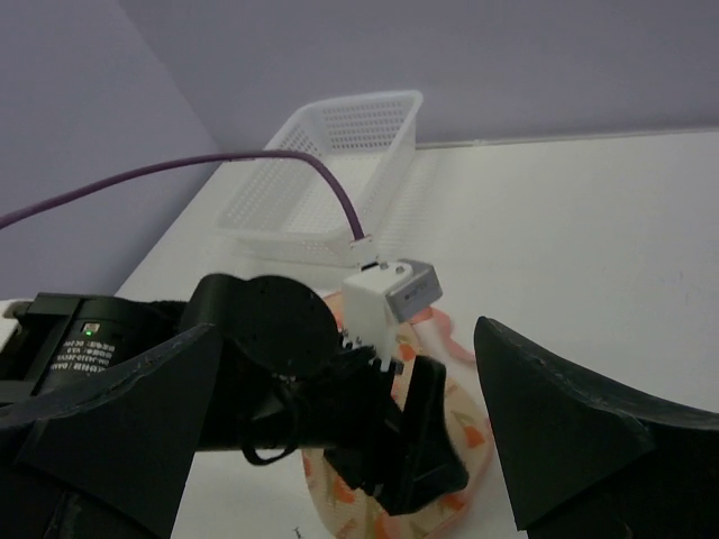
From where the camera is, is pixel (x=156, y=343) the more distant one compared to the bag at (x=463, y=422)?
A: No
B: Yes
Answer: A: No
Estimate how far from the lens pixel (x=465, y=354) is.
A: 89.1 centimeters
B: 27.9 centimeters
C: 49.8 centimeters
Answer: C: 49.8 centimeters
So how far is pixel (x=370, y=26) from the bag at (x=463, y=422)?
A: 139.4 centimeters
B: 58.6 centimeters
C: 90.4 centimeters
Answer: B: 58.6 centimeters
Tell me the distance from the viewpoint to pixel (x=439, y=290).
A: 29.3 centimeters
B: 18.0 centimeters
Answer: A: 29.3 centimeters
Pixel (x=370, y=26) is how far from the camera?
A: 67.4 centimeters
B: 119.3 centimeters
Answer: A: 67.4 centimeters
Of the two, pixel (x=220, y=167) and pixel (x=75, y=230), which is closest to the camera?
A: pixel (x=75, y=230)
B: pixel (x=220, y=167)
Answer: A: pixel (x=75, y=230)
